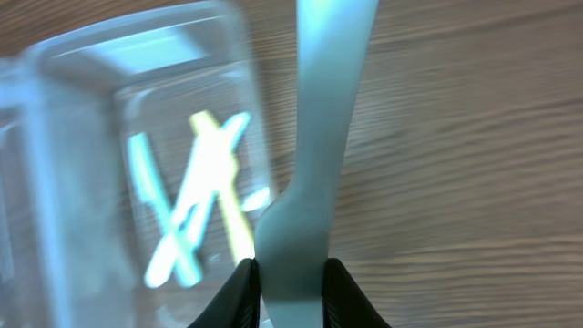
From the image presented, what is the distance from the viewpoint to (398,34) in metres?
0.292

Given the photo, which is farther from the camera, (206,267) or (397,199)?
(206,267)

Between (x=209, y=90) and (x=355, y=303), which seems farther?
(x=209, y=90)

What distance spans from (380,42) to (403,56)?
0.026m

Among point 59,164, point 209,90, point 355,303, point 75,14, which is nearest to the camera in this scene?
point 355,303

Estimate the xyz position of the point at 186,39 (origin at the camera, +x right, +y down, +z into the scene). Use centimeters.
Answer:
(-9.0, -10.9, 25.9)

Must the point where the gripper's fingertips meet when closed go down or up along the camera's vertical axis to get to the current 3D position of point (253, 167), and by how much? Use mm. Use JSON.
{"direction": "up", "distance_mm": 30}

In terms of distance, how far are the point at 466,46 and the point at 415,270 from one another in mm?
224

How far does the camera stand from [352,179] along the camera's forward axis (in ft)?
0.989

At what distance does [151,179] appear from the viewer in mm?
327

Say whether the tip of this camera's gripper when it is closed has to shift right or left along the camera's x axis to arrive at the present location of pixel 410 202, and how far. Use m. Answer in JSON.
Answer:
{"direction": "right", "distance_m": 0.121}

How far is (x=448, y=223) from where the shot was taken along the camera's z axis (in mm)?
287

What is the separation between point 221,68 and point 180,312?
27.5 cm

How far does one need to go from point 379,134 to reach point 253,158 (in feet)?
0.434

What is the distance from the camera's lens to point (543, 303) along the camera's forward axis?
275 millimetres

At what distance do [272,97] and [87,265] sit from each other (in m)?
0.296

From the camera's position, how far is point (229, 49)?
307mm

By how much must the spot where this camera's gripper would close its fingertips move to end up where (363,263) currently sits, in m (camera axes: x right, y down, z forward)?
(0.077, 0.068, 0.206)

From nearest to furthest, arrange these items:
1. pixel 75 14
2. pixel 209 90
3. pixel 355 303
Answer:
pixel 355 303 → pixel 209 90 → pixel 75 14

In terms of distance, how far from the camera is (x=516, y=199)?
0.910 feet

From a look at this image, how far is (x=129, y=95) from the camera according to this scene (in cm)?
33.6

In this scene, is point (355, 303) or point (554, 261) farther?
point (554, 261)

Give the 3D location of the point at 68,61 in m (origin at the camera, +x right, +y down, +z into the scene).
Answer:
(-0.196, -0.090, 0.260)

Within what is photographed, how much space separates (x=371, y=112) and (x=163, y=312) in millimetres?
319

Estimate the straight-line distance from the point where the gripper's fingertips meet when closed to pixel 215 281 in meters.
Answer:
0.262

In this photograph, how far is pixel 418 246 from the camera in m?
0.292

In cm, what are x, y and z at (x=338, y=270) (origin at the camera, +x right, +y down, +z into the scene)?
(1.4, 2.9, 8.1)
